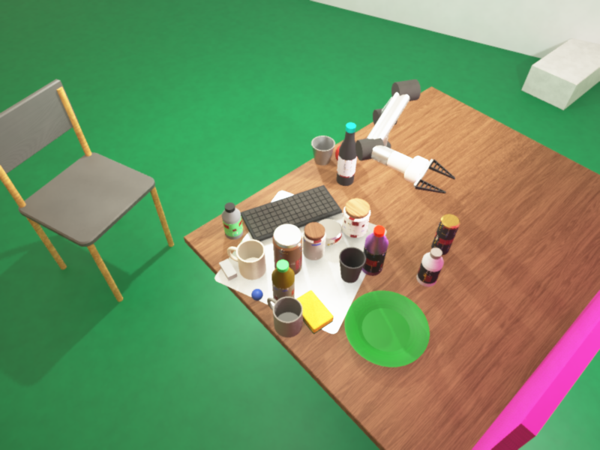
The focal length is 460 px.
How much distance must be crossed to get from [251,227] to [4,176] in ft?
3.698

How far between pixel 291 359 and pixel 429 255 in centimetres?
99.9

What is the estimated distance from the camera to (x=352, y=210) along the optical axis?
1.356m

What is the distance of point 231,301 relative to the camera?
219.9cm

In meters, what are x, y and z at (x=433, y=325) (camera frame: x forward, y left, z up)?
(1.227, -0.357, -0.269)

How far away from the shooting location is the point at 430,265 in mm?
1240

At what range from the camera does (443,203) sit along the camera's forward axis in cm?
151.8

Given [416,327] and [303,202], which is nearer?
[416,327]

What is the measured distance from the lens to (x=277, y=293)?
121.0 centimetres

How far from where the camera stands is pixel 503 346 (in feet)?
3.905

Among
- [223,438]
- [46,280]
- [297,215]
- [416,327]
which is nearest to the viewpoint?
[416,327]

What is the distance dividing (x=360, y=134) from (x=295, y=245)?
703mm

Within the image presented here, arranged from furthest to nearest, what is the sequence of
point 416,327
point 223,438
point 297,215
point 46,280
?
point 46,280
point 223,438
point 297,215
point 416,327

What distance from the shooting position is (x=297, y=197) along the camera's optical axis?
1.507 m

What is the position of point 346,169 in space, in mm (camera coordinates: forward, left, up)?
(1511, -154, 181)

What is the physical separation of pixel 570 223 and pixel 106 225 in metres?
1.721

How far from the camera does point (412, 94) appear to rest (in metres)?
1.354

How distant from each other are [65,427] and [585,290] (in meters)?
1.917

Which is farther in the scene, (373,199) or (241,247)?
(373,199)

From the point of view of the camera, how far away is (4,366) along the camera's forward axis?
1.984 metres

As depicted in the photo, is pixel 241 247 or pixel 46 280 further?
pixel 46 280

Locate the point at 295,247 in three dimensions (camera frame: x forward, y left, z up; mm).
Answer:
(1230, 13, -59)

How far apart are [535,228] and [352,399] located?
81.9 centimetres
